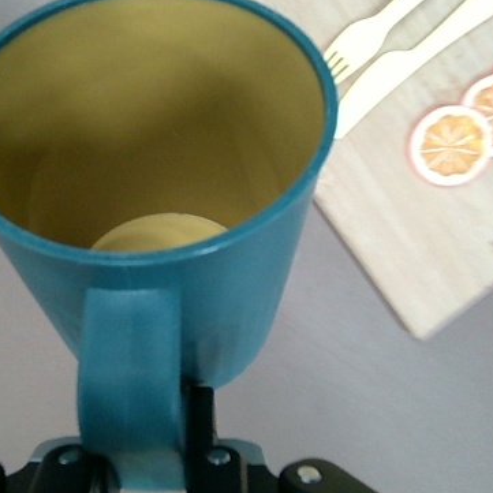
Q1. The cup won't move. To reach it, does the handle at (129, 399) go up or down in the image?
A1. Up.

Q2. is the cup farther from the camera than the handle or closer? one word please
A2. Farther.

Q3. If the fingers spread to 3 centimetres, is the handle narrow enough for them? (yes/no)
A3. Yes.

